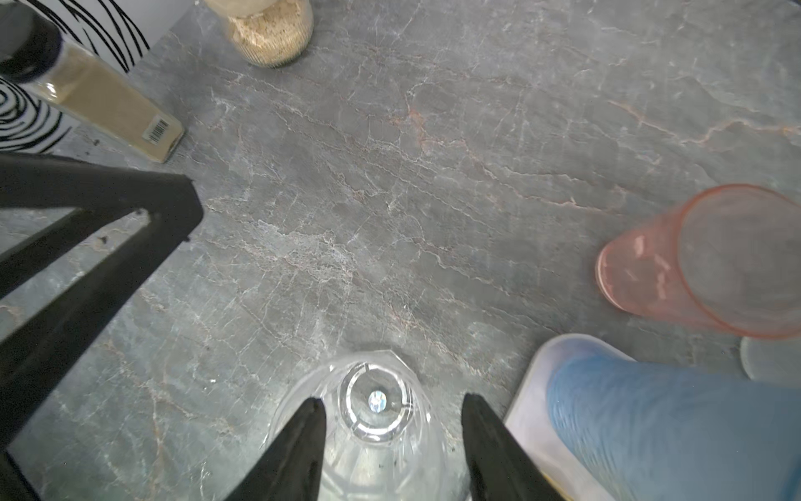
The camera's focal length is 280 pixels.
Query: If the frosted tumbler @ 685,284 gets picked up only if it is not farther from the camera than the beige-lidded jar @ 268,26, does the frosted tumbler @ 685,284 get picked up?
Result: Yes.
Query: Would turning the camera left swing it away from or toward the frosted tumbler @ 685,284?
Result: Away from.
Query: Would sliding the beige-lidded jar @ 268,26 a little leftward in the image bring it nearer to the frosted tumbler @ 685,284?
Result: No.
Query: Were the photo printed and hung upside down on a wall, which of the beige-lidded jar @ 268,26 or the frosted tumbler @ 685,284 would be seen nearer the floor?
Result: The beige-lidded jar.
